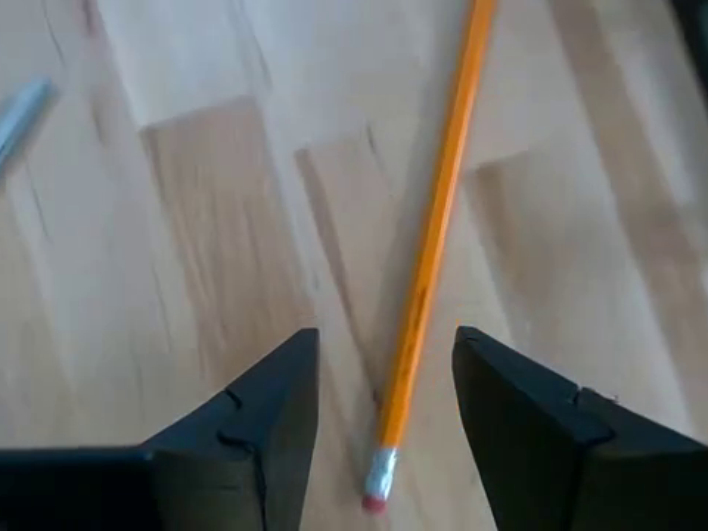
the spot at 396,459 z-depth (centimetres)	14.4
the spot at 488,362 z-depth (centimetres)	8.7
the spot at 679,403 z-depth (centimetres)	14.6
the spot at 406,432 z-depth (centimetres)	14.5
